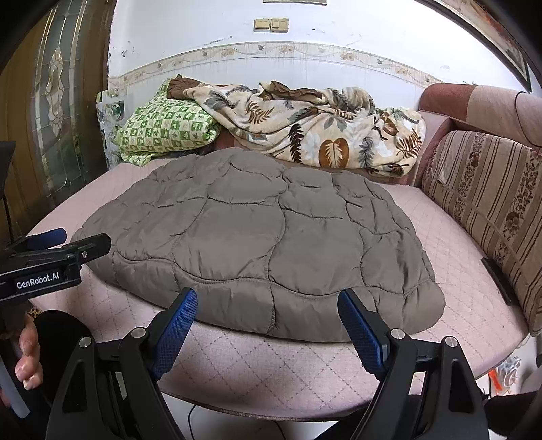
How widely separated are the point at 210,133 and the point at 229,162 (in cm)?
47.0

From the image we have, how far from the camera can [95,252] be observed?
0.127 m

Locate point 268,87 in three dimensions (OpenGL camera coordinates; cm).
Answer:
(0.4, 64.7, -76.2)

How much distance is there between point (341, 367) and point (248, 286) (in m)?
0.143

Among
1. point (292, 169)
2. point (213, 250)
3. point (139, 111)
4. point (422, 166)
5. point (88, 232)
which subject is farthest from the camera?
point (139, 111)

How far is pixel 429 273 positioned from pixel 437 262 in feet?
0.652

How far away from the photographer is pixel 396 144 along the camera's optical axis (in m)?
0.649

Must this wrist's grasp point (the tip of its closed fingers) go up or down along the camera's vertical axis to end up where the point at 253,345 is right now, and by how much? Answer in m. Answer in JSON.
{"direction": "down", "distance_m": 0.089}

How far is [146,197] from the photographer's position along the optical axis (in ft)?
1.000

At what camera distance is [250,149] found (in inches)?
28.81

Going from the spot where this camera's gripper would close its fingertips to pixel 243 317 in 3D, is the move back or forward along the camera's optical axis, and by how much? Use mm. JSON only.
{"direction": "forward", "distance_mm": 57}

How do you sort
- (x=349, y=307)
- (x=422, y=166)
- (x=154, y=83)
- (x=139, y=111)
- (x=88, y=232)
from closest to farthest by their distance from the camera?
(x=349, y=307) → (x=88, y=232) → (x=422, y=166) → (x=139, y=111) → (x=154, y=83)

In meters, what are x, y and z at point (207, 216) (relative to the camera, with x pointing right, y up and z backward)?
(-0.068, 0.019, -0.229)

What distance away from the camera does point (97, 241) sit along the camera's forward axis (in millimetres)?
133

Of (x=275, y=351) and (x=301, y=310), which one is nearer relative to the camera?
(x=301, y=310)

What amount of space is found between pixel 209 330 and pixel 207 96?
0.787m

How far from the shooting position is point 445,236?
0.402 metres

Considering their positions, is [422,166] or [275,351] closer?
[275,351]

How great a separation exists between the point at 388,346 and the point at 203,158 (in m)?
0.400

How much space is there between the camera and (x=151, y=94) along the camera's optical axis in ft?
2.948

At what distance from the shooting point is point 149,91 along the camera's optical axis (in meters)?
0.885

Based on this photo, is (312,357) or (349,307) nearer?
(349,307)

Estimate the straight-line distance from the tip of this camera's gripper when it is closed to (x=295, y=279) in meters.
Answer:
0.064

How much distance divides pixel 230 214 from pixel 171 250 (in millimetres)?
78

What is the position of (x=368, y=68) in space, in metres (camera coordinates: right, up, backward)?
(0.498, 0.818, -0.698)

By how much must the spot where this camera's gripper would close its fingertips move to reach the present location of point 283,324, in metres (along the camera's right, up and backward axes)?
(0.014, -0.049, -0.053)

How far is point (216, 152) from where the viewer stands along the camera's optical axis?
373 mm
